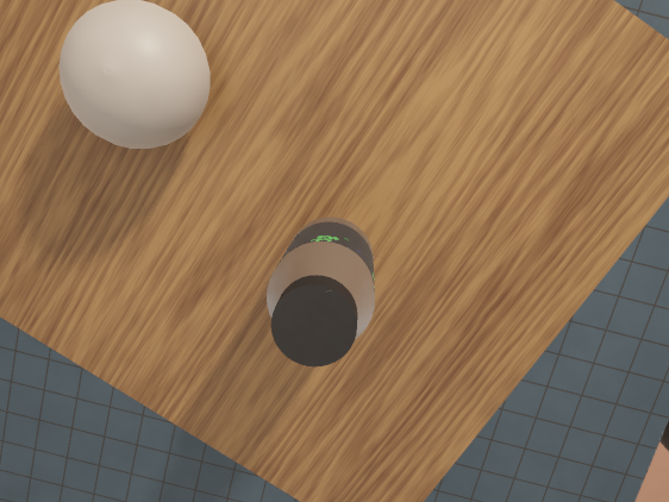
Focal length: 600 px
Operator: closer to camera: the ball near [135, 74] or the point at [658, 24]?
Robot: the ball near [135, 74]
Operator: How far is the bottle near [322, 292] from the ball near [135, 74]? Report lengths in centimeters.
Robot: ~11.4 cm
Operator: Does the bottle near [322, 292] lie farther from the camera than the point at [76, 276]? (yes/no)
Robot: no
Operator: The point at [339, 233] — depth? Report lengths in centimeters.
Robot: ~26.4 cm
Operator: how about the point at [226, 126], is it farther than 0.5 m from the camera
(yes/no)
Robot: no
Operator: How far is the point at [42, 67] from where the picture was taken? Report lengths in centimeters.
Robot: ~29.4 cm
